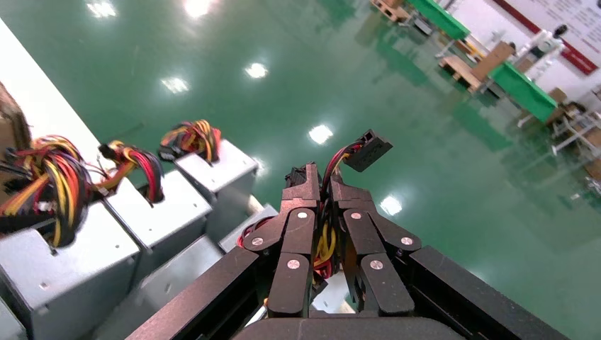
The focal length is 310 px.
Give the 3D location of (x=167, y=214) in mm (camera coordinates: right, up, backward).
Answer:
(-134, -41, -306)

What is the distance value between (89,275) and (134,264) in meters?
0.039

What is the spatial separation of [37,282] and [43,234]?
0.144 feet

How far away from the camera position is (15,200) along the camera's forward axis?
260 millimetres

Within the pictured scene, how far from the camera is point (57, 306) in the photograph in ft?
0.793

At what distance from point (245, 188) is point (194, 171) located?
0.069 m

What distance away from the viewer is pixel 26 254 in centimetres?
24.1

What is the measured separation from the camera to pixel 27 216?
10.14 inches

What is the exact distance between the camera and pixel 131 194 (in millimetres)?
304

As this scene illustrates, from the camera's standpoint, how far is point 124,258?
27.1 centimetres

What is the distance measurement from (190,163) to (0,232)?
167 mm

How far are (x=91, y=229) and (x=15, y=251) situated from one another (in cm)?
5.1

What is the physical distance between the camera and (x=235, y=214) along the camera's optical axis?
40.0 centimetres

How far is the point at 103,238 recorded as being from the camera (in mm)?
272

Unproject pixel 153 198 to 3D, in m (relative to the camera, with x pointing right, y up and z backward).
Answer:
(-0.149, -0.025, -0.307)

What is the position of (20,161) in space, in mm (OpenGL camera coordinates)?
(-255, 11, -276)

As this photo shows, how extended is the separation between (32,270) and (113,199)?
0.082 metres

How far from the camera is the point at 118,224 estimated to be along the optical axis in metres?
0.286
